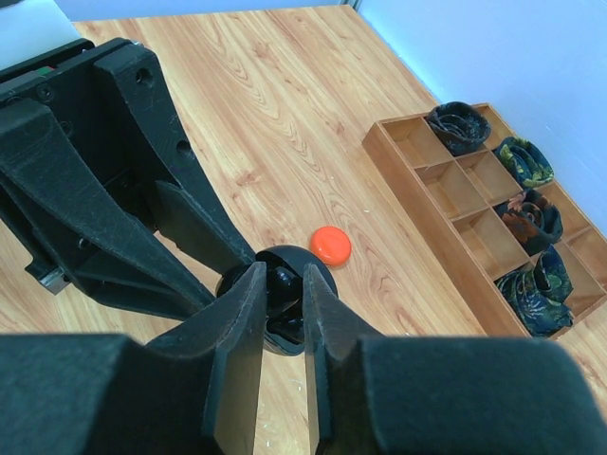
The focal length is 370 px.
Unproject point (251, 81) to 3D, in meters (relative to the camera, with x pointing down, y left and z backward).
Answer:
(-0.216, 0.073, -0.552)

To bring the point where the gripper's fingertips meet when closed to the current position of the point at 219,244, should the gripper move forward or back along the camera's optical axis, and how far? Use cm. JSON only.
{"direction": "forward", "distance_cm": 2.0}

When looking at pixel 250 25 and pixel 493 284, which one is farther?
pixel 250 25

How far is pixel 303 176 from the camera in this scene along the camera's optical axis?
48.8cm

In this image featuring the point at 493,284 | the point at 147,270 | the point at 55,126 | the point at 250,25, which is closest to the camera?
the point at 55,126

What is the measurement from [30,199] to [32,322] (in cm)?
24.6

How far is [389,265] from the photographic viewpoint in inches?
18.00

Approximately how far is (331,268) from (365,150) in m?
0.21

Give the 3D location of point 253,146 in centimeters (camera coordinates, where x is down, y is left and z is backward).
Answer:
(-10.4, 6.2, -48.9)

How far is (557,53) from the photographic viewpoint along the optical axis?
534 millimetres

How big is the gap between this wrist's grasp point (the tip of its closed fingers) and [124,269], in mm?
72

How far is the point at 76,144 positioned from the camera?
0.468 feet

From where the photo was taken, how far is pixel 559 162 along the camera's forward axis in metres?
0.58

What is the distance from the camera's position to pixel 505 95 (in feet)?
2.00

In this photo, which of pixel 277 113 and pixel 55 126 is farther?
pixel 277 113

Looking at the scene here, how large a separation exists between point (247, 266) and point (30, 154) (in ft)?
0.29

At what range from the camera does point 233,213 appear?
427 mm

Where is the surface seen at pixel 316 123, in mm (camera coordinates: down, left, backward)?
(-150, -23, -548)

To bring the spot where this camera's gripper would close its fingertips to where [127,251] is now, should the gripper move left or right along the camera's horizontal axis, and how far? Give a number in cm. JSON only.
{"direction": "left", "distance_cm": 5.9}

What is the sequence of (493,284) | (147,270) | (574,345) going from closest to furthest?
(147,270), (493,284), (574,345)

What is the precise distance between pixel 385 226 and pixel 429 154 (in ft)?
0.50

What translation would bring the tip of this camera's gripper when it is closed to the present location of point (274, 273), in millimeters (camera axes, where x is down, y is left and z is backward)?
(0, 4, -2)

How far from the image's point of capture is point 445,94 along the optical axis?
0.70 m

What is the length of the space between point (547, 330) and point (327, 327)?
17.55 inches

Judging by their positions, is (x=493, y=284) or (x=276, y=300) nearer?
(x=276, y=300)

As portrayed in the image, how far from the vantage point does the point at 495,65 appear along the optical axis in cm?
60.8

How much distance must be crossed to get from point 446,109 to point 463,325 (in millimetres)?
318
